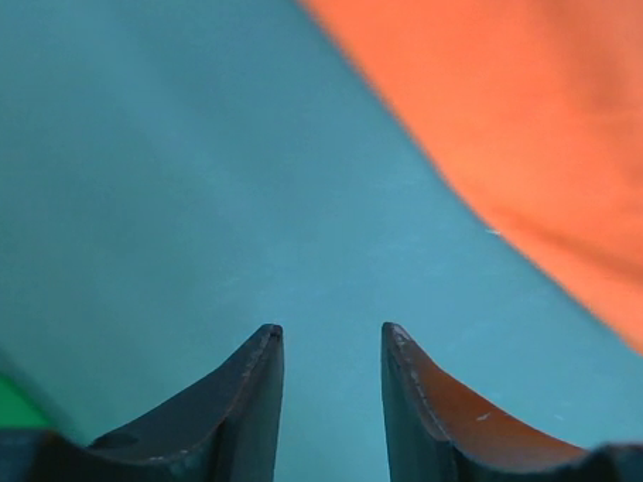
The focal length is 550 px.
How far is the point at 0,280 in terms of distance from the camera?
0.263 m

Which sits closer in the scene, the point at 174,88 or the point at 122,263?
the point at 174,88

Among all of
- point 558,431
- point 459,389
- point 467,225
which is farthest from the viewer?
point 558,431

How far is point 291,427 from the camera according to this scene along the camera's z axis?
0.967 ft

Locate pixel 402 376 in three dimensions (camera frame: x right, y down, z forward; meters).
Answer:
(0.015, 0.026, 0.104)

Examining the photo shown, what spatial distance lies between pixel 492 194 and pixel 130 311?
0.180 m

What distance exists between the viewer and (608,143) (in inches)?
9.35

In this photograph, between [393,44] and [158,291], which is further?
[158,291]

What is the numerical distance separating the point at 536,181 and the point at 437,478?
205mm

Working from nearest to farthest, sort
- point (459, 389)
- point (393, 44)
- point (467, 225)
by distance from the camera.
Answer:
point (459, 389) → point (393, 44) → point (467, 225)

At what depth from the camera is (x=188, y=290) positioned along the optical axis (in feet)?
0.869

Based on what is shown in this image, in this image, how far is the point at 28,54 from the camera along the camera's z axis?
0.227 m

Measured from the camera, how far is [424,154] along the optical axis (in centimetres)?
24.2

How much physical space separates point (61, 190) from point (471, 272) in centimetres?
19.2

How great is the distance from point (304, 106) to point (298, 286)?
0.274 feet

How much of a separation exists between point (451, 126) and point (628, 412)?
0.189 metres

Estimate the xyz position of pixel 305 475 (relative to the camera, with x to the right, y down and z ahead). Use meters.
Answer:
(-0.009, 0.133, 0.307)

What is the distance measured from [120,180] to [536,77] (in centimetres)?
18.2

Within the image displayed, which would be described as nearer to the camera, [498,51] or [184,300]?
[498,51]

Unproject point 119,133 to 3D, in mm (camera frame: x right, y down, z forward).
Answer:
(-86, -46, 238)

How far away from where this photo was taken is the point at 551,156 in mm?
239

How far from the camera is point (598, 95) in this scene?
231 millimetres

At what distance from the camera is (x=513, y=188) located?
0.244 meters
